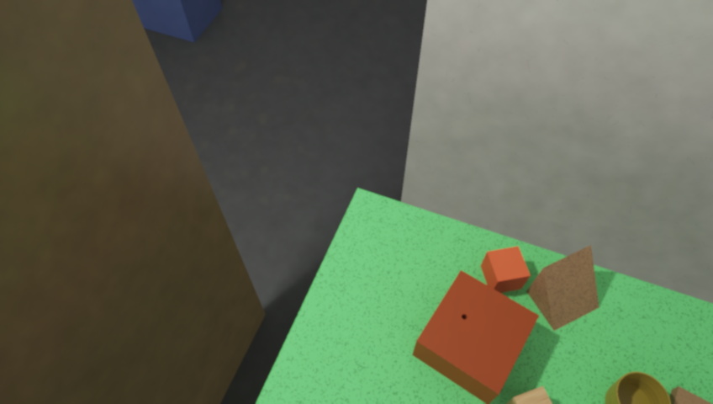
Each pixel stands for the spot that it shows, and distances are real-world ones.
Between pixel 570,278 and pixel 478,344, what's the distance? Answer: 149mm
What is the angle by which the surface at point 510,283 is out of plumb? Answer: 1°
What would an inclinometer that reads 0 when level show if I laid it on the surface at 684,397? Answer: 0°
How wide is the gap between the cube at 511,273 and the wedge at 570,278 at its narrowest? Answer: 7mm
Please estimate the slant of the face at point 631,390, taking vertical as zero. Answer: 89°
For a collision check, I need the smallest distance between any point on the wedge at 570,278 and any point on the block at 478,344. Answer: 31mm
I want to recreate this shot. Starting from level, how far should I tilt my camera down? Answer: 58°
